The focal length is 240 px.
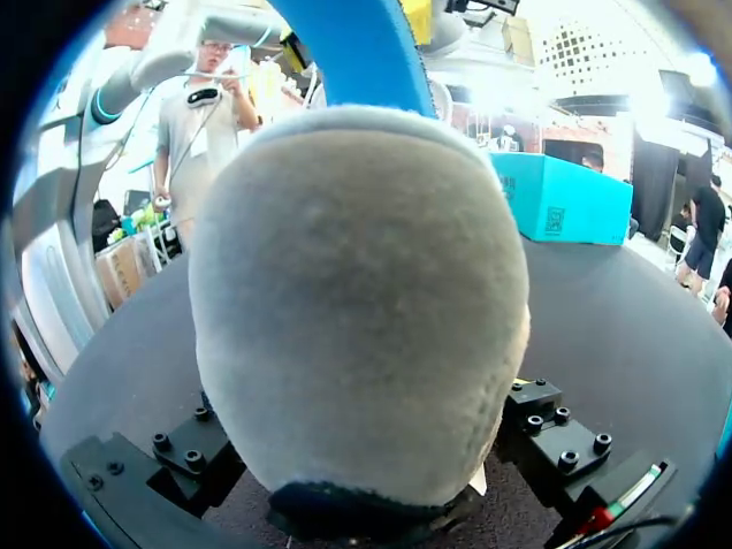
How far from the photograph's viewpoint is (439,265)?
0.123 feet

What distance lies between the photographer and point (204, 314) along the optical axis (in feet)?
0.13

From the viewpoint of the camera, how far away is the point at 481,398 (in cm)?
4.1

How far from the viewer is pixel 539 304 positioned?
0.18m

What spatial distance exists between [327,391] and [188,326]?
0.22m

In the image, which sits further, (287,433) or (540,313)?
(540,313)

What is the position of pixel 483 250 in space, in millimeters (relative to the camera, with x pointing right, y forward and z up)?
(20, 38, 4)

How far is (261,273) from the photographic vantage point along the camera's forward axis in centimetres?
3.7

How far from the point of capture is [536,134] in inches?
157.89

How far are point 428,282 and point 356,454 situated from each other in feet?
0.12

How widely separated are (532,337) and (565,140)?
6.30 metres

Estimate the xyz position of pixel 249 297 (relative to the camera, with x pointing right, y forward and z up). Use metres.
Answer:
(-0.020, 0.038, -0.004)

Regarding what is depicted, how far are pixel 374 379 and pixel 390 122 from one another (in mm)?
45

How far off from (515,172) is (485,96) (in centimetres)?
592.7

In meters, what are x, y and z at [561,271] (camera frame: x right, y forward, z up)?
(0.238, 0.227, 0.006)

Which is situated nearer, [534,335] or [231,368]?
[231,368]

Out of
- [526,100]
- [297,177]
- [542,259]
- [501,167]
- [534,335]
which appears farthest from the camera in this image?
[526,100]

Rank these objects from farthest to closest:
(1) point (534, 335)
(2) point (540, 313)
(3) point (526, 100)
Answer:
(3) point (526, 100)
(2) point (540, 313)
(1) point (534, 335)

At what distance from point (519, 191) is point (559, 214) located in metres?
0.08

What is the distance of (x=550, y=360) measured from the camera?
121 mm

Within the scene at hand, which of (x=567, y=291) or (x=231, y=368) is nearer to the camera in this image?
(x=231, y=368)

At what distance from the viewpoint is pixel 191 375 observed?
131 mm

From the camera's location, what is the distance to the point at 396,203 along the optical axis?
3.6 centimetres
